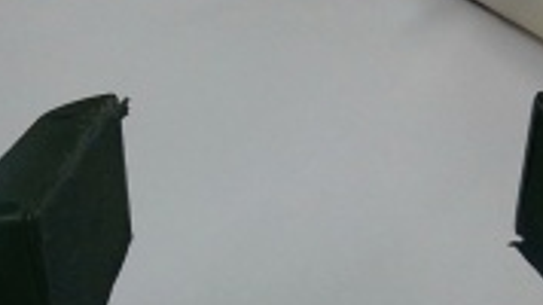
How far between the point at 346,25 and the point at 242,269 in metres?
0.195

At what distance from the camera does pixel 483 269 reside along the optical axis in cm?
27.5

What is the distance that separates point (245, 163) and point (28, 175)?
0.229 metres

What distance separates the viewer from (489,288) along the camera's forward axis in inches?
10.56

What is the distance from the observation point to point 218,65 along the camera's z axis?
1.195 feet

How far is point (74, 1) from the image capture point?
399 mm

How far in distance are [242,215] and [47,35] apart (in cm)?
16.9

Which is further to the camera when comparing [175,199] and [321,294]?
[175,199]

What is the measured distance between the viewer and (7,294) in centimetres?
7.5

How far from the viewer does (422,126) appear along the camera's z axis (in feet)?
1.118

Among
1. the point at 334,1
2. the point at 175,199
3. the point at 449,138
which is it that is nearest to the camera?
the point at 175,199

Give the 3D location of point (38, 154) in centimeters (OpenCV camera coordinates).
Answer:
(-3.0, 0.0, 8.7)

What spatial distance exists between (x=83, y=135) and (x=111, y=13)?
0.319m

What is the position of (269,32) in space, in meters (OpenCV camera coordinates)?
(-0.001, -0.071, 0.394)

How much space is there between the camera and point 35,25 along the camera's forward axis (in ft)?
1.240

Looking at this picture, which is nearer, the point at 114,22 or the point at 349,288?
the point at 349,288

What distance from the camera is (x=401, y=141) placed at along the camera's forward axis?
1.083 ft

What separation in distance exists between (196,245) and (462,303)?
0.360 ft

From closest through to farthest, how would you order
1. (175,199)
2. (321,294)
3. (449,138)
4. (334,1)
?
(321,294), (175,199), (449,138), (334,1)

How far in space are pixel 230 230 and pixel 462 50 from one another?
199mm

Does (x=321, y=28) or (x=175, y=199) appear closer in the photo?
(x=175, y=199)

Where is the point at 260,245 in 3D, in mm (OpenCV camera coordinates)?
(-4, 39, 275)

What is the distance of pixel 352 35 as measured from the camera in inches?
15.63
